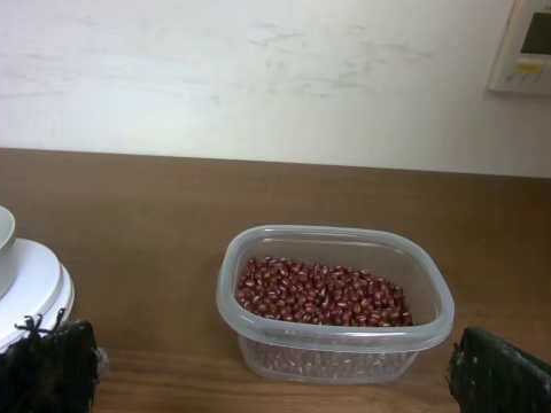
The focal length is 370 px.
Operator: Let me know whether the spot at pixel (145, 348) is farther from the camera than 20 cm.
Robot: Yes
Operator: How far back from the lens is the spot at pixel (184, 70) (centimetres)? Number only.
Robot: 55.6
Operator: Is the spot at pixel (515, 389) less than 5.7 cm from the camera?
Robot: No
